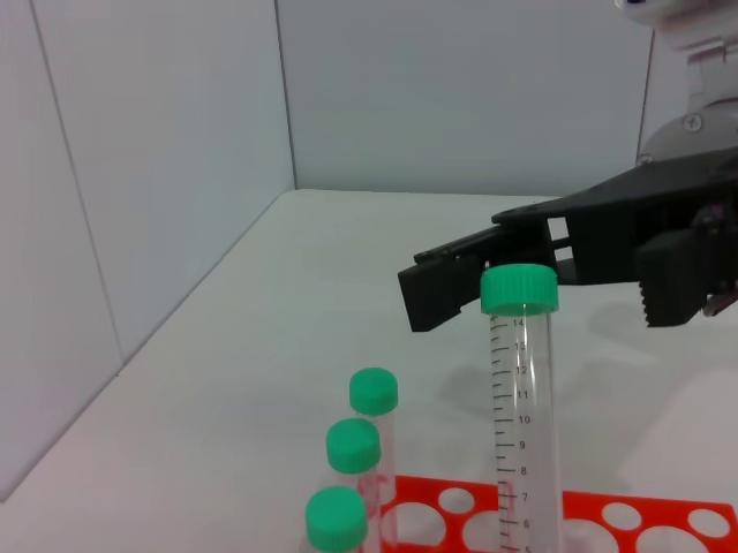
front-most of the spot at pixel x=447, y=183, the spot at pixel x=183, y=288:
the spot at pixel x=183, y=288
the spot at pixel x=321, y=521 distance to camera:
232 mm
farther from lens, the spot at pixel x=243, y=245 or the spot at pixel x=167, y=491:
the spot at pixel x=243, y=245
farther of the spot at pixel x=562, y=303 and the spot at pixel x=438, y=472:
the spot at pixel x=562, y=303
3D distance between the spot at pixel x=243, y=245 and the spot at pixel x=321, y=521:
474 mm
